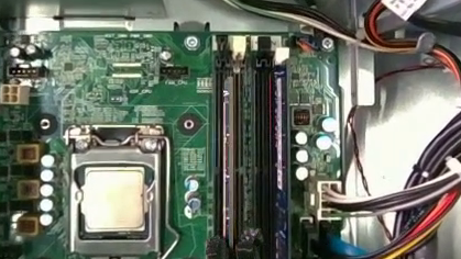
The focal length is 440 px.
**Question:** To pick up the CPU socket, how wide is it across in centimeters?
**Answer:** ~4.7cm

**Question:** Estimate the camera's range to the CPU socket. In centimeters, please.
**Answer:** ~22.0cm

**Question:** Distance, the motherboard seen at (65,167) to the CPU socket seen at (116,199) in centimeters?
**Answer:** ~3.1cm

